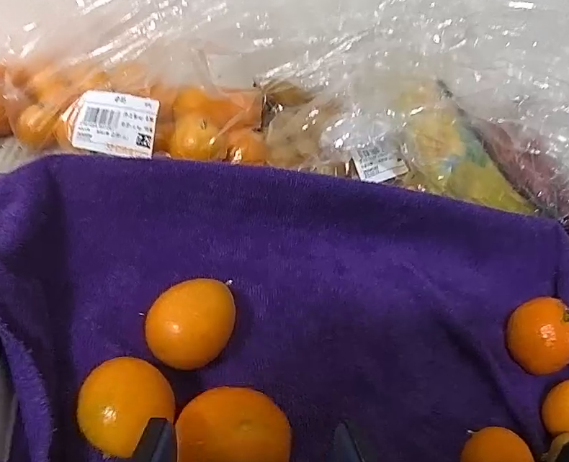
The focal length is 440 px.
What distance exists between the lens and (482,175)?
285mm

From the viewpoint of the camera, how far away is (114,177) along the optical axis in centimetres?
20.1

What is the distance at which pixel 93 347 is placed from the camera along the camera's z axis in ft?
0.532

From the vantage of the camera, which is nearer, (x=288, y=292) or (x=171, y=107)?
(x=288, y=292)

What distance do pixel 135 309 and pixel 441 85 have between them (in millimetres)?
240

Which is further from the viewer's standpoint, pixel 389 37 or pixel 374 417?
pixel 389 37

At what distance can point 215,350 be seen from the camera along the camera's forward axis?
0.161 metres

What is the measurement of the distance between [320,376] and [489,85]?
0.223 metres

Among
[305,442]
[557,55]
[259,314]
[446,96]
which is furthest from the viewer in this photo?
[446,96]

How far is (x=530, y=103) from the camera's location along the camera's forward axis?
0.261 meters

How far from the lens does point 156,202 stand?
0.682ft

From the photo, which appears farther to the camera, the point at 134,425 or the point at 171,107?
the point at 171,107

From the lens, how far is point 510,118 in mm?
270

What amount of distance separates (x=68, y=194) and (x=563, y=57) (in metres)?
0.294

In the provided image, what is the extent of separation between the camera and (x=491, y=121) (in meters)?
0.276

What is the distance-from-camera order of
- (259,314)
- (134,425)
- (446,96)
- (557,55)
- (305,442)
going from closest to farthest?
(134,425)
(305,442)
(259,314)
(557,55)
(446,96)

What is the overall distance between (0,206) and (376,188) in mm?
186

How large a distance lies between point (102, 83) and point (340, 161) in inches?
5.95

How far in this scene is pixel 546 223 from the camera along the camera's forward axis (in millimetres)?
268

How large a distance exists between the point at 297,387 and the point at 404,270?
0.099 metres

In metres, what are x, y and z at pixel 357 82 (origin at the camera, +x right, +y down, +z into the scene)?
(0.047, -0.097, 0.272)

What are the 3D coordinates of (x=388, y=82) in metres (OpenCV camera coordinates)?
(0.068, -0.099, 0.274)

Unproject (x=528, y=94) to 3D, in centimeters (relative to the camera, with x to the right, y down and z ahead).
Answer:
(16.4, -10.0, 25.9)
